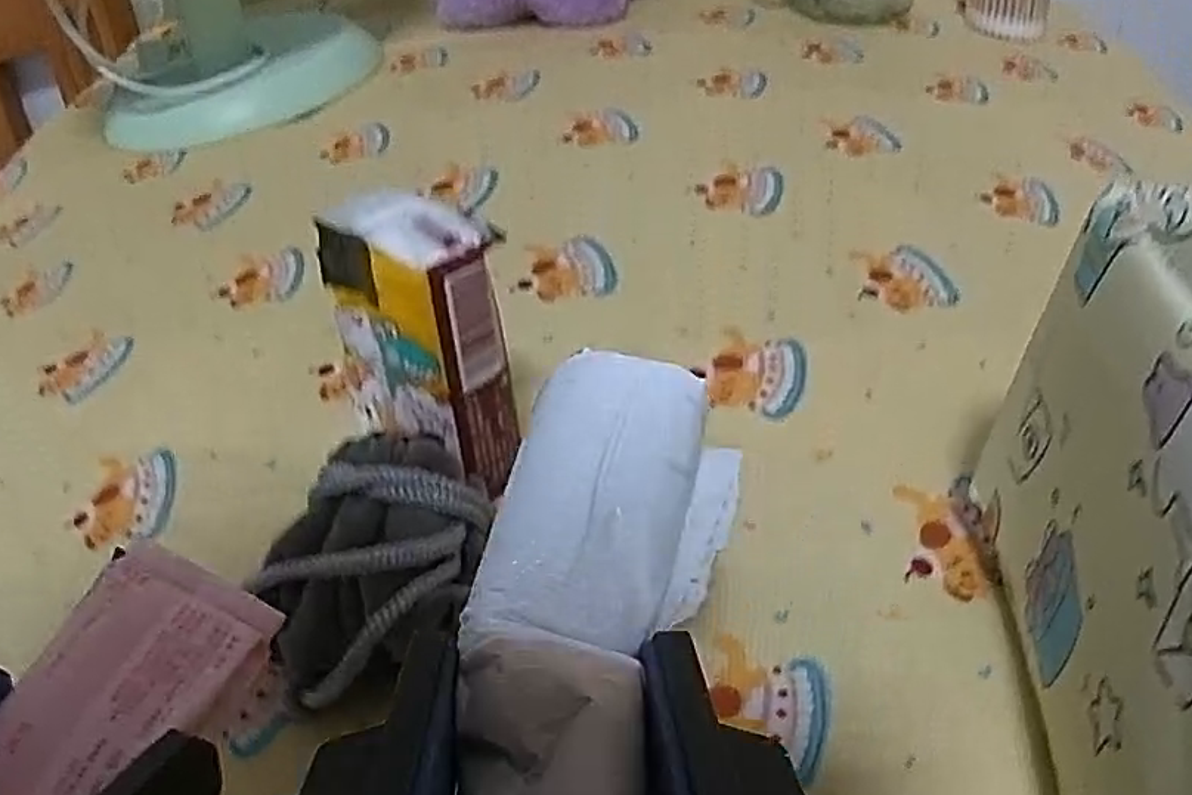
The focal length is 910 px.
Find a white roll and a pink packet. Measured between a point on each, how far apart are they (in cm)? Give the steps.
White roll: pixel (591, 523), depth: about 12.5 cm
Pink packet: pixel (164, 643), depth: about 14.0 cm
Offset across the image: about 7.3 cm
Depth offset = 14.0 - 12.5 = 1.5 cm
Straight-line distance = sqrt(offset across the image^2 + depth offset^2) = sqrt(7.3^2 + 1.5^2) = 7.5 cm
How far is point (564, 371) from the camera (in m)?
0.144
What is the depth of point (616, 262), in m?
0.315
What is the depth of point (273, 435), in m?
0.266
